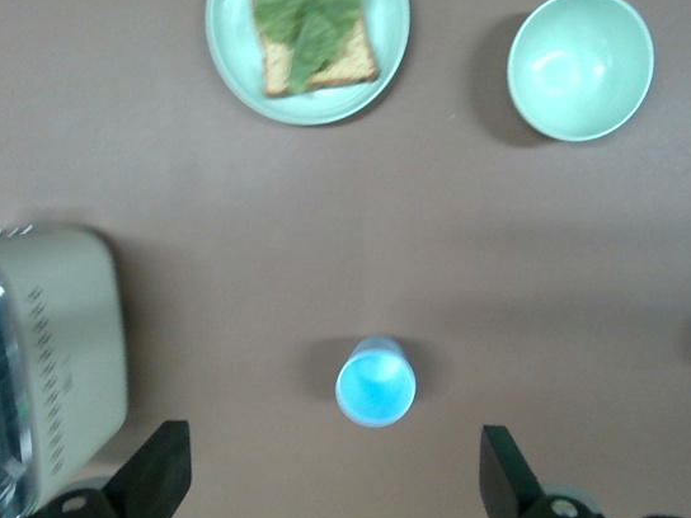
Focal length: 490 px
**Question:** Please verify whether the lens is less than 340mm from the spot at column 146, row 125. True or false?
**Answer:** false

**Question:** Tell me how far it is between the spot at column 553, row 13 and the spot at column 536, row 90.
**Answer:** roughly 72mm

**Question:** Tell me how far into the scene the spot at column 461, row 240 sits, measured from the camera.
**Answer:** roughly 537mm

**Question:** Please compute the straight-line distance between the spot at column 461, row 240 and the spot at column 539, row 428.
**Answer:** roughly 243mm

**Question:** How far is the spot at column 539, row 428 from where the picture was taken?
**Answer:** roughly 565mm

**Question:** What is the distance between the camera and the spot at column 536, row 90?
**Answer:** roughly 496mm

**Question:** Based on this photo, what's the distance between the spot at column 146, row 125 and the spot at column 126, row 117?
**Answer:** roughly 23mm

